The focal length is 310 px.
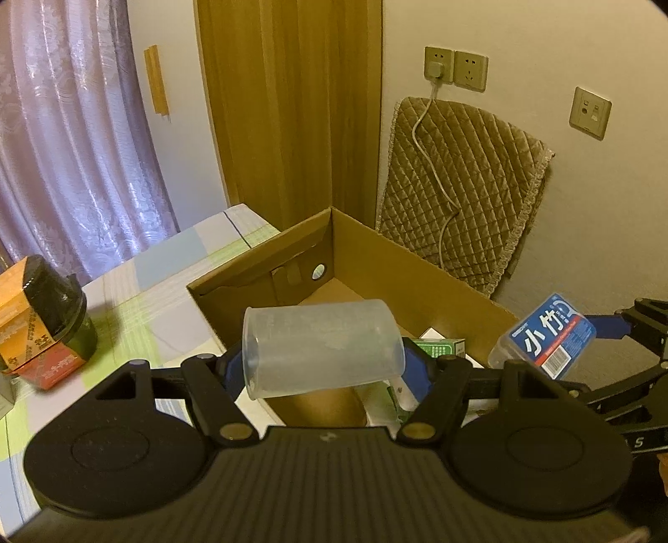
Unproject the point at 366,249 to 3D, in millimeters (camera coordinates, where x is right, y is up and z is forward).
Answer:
(48, 21, 392)

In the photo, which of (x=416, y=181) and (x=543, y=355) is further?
(x=416, y=181)

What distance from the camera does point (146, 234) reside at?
4.388ft

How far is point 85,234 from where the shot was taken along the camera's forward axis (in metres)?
1.10

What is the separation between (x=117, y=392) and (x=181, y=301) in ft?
1.40

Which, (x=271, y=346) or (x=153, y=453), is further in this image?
(x=271, y=346)

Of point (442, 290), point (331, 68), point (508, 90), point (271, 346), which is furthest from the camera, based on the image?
point (331, 68)

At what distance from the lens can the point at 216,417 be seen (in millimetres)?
64

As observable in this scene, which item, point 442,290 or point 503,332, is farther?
point 442,290

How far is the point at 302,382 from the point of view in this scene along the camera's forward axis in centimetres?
12.0

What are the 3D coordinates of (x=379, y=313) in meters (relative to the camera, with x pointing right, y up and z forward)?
(0.023, -0.021, 0.139)

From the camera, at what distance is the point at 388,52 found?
68.8cm

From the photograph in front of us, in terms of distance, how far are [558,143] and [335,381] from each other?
68.4cm

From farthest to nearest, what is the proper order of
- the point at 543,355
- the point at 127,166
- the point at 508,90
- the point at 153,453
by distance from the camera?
the point at 127,166, the point at 508,90, the point at 543,355, the point at 153,453

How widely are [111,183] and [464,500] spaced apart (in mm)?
1484

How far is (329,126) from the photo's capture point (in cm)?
72.8

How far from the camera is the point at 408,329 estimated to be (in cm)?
40.8

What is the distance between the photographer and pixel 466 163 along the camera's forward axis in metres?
0.64

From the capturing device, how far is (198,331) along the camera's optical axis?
1.366ft

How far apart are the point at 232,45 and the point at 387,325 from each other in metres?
0.58

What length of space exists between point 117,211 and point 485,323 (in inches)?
57.54

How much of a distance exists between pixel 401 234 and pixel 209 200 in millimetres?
541

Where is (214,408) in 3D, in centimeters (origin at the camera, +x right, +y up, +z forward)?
(-2.8, -3.5, 6.7)
